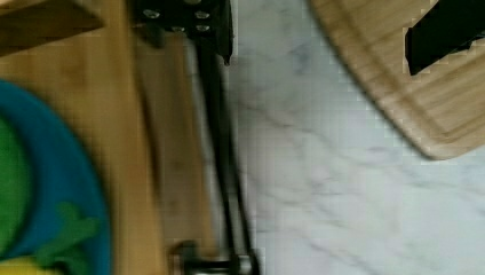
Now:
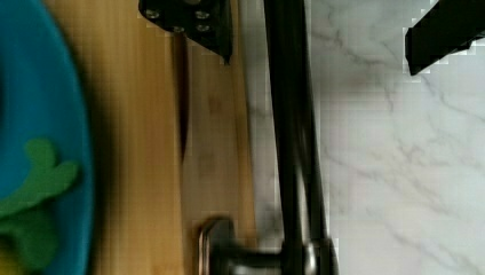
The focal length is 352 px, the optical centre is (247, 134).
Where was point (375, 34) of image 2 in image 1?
[289, 105]
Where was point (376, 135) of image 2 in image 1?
[294, 175]
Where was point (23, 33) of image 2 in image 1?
[53, 137]
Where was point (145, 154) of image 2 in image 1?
[136, 207]
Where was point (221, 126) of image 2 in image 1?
[184, 179]
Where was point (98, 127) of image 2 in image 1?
[105, 192]
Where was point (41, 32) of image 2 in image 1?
[68, 138]
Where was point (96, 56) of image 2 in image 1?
[101, 147]
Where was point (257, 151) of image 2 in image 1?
[212, 192]
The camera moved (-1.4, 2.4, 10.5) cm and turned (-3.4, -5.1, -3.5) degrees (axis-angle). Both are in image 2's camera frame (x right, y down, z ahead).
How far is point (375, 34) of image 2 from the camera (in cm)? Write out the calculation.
Match in image 1: (289, 105)
Lens distortion: small
Without the rotation = (289, 105) rotated by (3.4, 5.1, 3.5) degrees = (324, 87)
Disparity in y = 87 − 34 = 53 px
Pixels from centre = 87 − 134 = -47 px
Depth = (focal length × move down − pixels from centre × move ahead) / disparity = (352 × 2.4 − (-47) × 10.5) / 53 = (844.8 − (-493.5)) / 53 = 1338.3 / 53 = 25.3 cm
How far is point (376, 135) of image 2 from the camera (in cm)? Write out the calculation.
Match in image 1: (294, 175)
Lens distortion: small
Without the rotation = (294, 175) rotated by (3.4, 5.1, 3.5) degrees = (324, 158)
Disparity in x = 324 − 376 = -52 px
Pixels from centre = 324 − 247 = 77 px
Depth = (focal length × move right − pixels from centre × move ahead) / disparity = (352 × (-1.4) − 77 × 10.5) / (-52) = (-492.8 − 808.5) / (-52) = -1301.3 / (-52) = 25.0 cm
